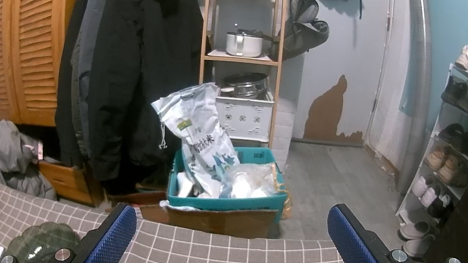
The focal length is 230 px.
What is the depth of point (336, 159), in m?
1.598
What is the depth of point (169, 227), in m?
0.476
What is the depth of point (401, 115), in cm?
137.9
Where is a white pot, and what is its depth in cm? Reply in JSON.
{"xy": [239, 45], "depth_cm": 81.5}
